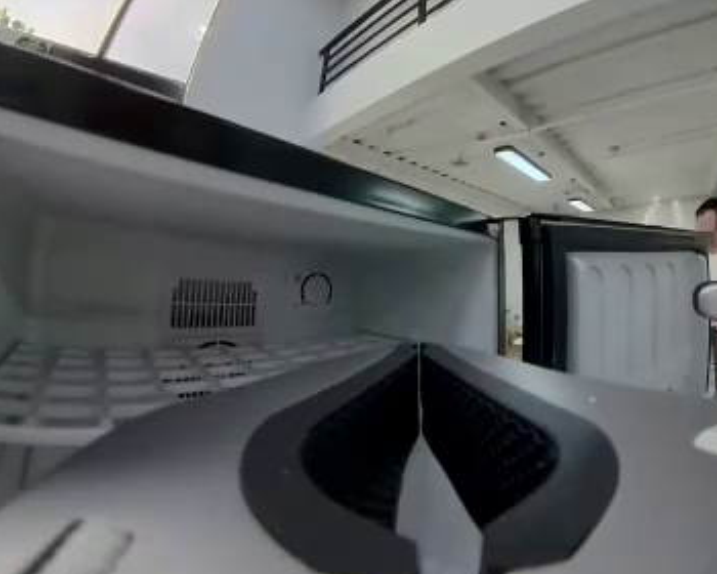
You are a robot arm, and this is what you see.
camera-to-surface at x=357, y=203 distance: 16.5cm
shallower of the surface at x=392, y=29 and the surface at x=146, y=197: The surface at x=146, y=197
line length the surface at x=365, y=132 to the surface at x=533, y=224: 320.6cm
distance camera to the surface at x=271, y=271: 35.8cm
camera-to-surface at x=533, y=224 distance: 25.5cm
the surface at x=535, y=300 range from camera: 26.2cm
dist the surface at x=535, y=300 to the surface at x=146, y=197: 29.9cm
